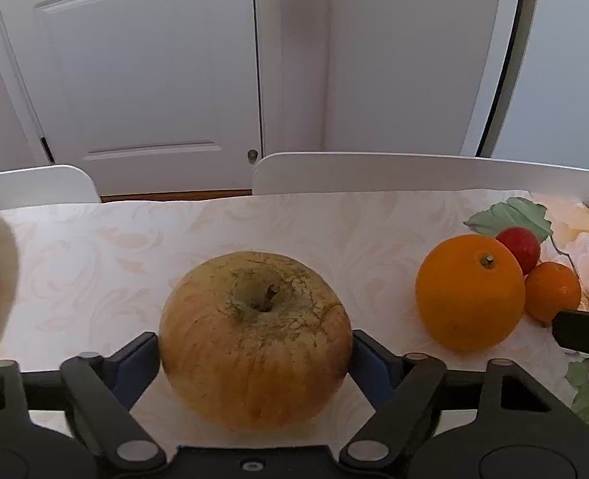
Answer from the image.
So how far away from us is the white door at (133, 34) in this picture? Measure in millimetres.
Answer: ~928 mm
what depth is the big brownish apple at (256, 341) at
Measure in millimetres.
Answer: ~116 mm
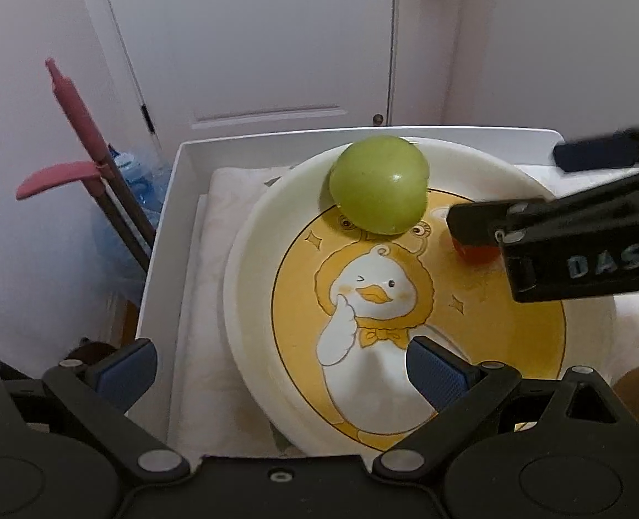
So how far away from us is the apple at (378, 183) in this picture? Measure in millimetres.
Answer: ~204 mm
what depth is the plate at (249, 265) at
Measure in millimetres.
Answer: ~202 mm
